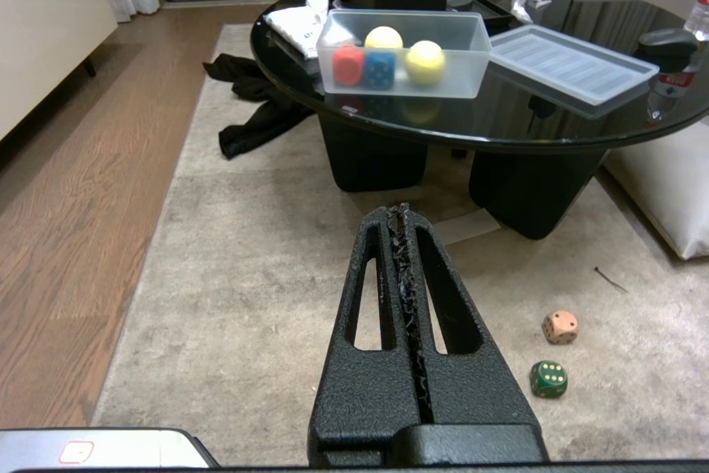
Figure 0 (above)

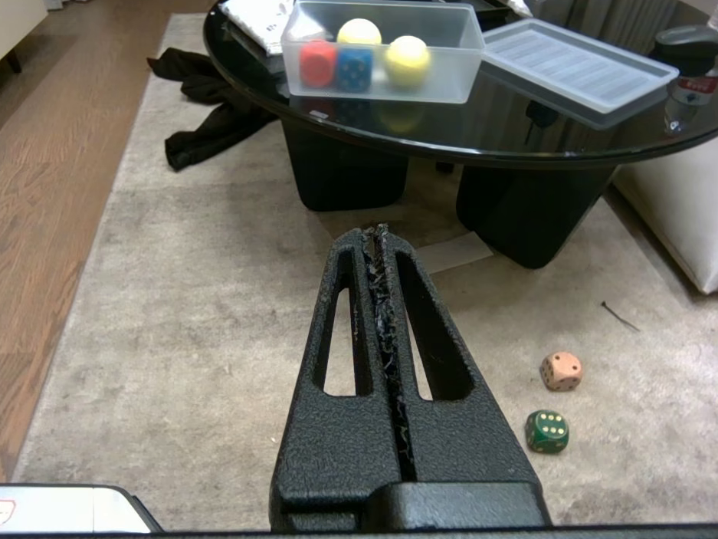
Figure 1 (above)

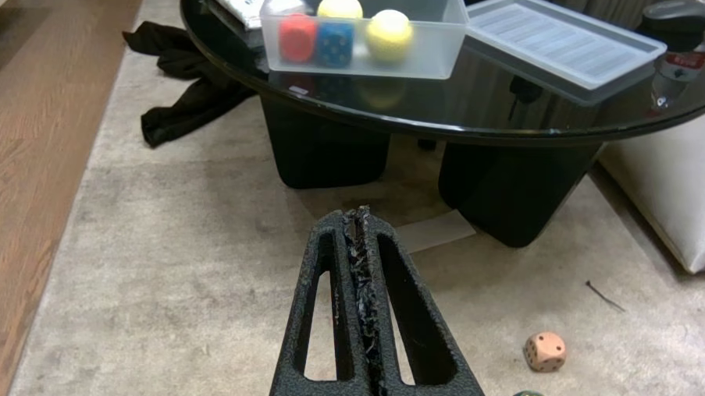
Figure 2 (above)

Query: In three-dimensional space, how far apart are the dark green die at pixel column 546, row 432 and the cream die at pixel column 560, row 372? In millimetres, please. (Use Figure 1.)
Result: The straight-line distance between the dark green die at pixel column 546, row 432 and the cream die at pixel column 560, row 372 is 121 millimeters.
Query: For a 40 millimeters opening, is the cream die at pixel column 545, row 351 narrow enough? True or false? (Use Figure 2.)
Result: False.
